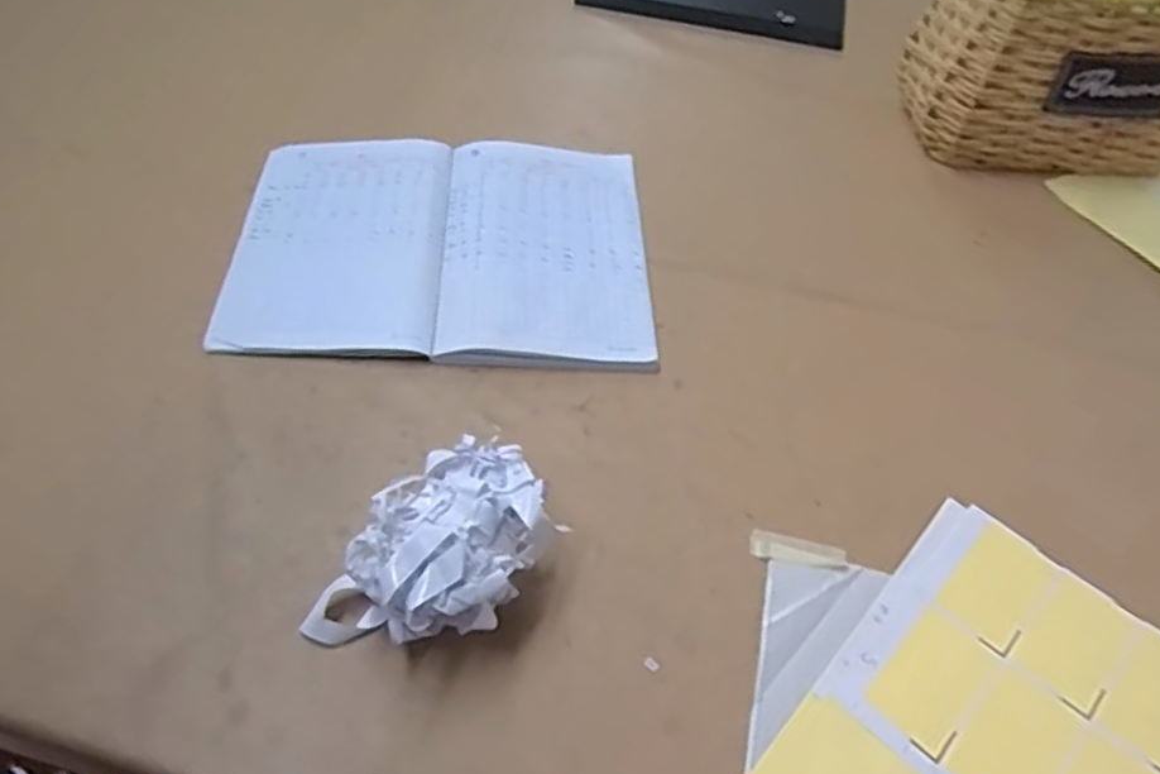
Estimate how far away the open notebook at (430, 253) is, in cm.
71.5
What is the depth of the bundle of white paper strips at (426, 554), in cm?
48.9
